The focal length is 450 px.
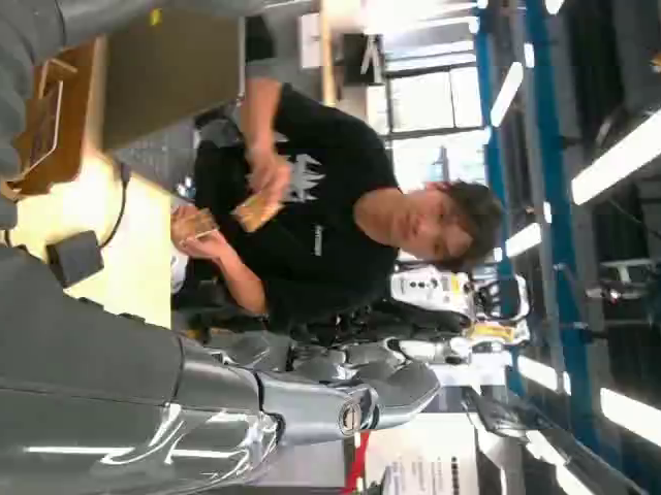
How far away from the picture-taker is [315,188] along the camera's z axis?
112.6 centimetres

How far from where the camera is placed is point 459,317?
10.477 ft

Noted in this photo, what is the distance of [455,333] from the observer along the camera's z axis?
3.195m

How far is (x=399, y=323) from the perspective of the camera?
3.142m
